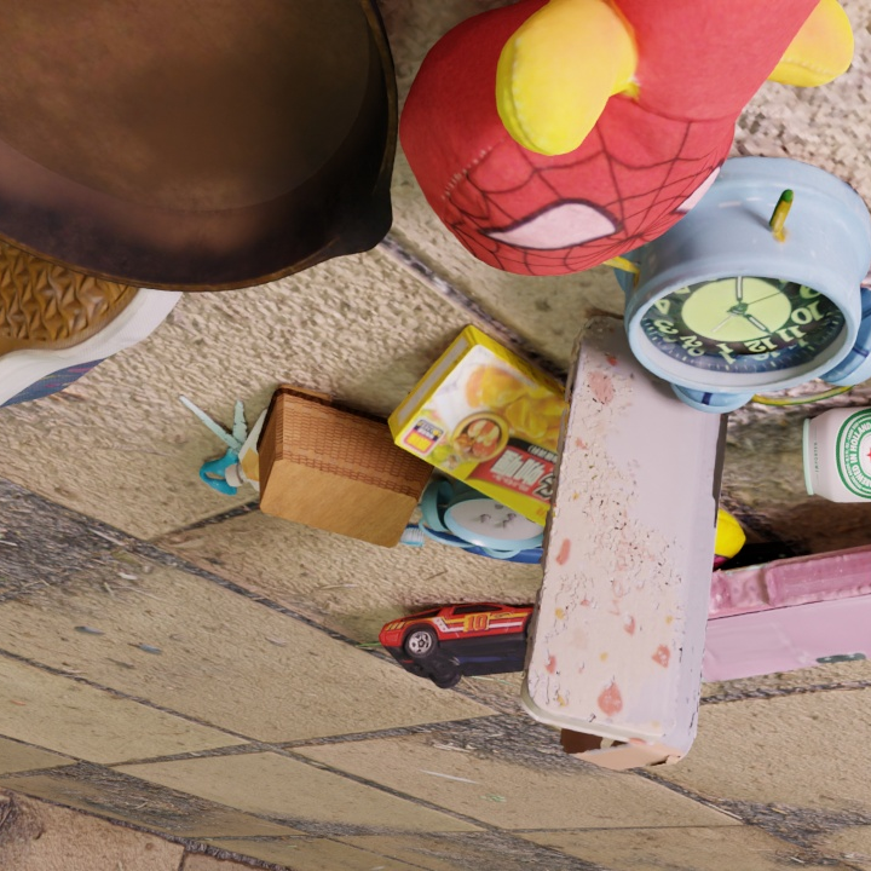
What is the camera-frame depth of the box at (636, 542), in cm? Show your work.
Edges: (619, 319), (570, 751)
Real size across the line of sight ≈ 22.6 cm
Size in pixels = √((619 − 570)² + (751 − 319)²) = 435 px
Focal length ≈ 1110 px
Depth = focal length × real size / size in pixels = 1110 × 22.6 / 435 = 57.7 cm
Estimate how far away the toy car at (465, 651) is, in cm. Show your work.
Edges: (379, 642), (533, 606)
Real size across the line of sight ≈ 13.9 cm
Size in pixels = √((533 − 379)² + (642 − 606)²) = 158 px
Depth = focal length × real size / size in pixels = 1110 × 13.9 / 158 = 97.7 cm
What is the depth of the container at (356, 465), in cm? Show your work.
Edges: (259, 444), (422, 490)
Real size across the line of sight ≈ 10.7 cm
Size in pixels = √((422 − 259)² + (490 − 444)²) = 169 px
Depth = focal length × real size / size in pixels = 1110 × 10.7 / 169 = 70.3 cm
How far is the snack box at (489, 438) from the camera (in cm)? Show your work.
Edges: (388, 418), (548, 515)
Real size across the line of sight ≈ 11.0 cm
Size in pixels = √((548 − 388)² + (515 − 418)²) = 187 px
Depth = focal length × real size / size in pixels = 1110 × 11.0 / 187 = 65.3 cm
